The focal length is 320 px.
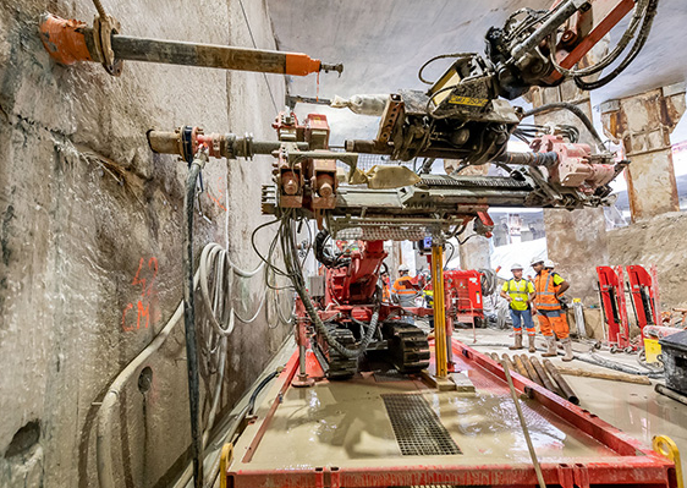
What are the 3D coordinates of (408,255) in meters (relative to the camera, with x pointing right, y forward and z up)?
(4.42, 21.86, -0.76)

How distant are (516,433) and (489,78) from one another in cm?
259

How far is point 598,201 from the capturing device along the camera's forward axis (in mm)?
3376

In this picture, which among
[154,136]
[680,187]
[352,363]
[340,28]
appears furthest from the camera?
[680,187]

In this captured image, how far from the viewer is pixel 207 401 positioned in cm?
287

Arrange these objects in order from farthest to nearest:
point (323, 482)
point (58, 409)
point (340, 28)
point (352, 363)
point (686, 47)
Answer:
1. point (686, 47)
2. point (340, 28)
3. point (352, 363)
4. point (323, 482)
5. point (58, 409)

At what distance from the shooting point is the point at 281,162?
229 centimetres

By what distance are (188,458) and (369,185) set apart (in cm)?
266

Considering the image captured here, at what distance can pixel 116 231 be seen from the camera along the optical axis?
5.87 ft

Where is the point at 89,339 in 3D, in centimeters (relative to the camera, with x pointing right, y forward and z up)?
(-127, 154, -48)

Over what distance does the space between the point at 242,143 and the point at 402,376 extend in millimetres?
3232

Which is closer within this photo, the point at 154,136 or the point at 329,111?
the point at 154,136

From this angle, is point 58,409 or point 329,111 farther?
point 329,111

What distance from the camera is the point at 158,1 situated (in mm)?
2318

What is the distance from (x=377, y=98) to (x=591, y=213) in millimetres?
8606

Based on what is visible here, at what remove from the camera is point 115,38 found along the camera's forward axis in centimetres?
150

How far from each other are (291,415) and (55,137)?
258cm

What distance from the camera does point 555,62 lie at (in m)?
2.07

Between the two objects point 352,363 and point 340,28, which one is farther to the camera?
point 340,28

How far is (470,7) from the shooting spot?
634cm

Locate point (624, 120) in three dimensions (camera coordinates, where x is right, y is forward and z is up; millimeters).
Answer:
(8351, 9780, 3683)

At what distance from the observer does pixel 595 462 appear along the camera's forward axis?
6.02ft

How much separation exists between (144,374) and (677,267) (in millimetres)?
11763
